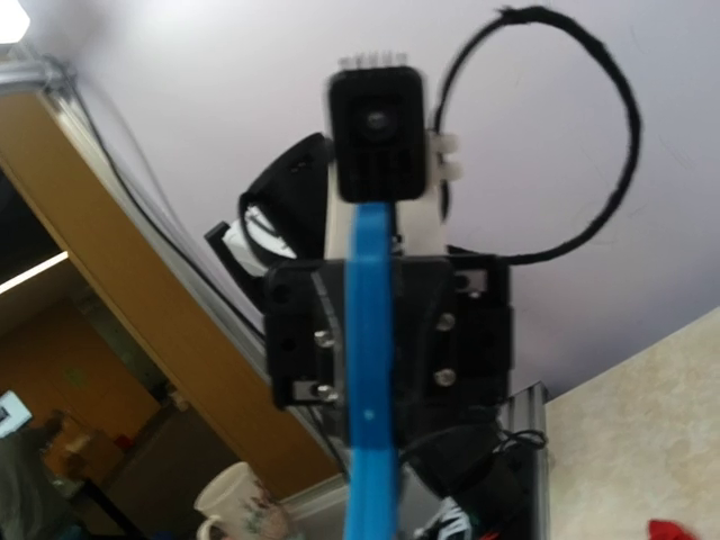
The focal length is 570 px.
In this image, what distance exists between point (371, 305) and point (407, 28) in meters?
0.565

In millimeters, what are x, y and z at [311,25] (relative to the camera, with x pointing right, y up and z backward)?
(-50, 284, -634)

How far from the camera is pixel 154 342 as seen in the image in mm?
1552

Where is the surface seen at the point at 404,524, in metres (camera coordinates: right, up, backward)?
(0.059, -0.300, -0.643)

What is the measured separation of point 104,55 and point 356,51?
359mm

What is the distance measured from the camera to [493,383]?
23.2cm

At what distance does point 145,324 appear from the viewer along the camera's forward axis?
1536 mm

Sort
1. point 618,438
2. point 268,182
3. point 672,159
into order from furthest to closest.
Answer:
point 672,159, point 618,438, point 268,182

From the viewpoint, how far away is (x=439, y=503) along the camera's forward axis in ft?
2.088

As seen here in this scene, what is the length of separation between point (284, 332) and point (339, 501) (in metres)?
0.659

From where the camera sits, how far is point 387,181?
0.707 ft

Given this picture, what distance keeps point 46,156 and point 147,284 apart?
436mm

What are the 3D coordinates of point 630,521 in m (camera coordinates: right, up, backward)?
(0.228, -0.207, -0.424)

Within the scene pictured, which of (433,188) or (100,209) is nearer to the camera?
(433,188)

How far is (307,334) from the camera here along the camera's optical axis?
0.235 metres

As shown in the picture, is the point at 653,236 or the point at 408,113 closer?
the point at 408,113

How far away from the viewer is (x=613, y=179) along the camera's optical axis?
0.607 meters

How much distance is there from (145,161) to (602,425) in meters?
0.665

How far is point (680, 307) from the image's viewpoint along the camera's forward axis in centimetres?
63.6

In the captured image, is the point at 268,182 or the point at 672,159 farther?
the point at 672,159

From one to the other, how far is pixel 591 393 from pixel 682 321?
0.152 meters

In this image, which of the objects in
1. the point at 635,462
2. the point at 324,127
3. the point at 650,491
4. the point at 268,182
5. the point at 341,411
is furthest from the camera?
the point at 324,127

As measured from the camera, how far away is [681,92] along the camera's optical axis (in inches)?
21.80
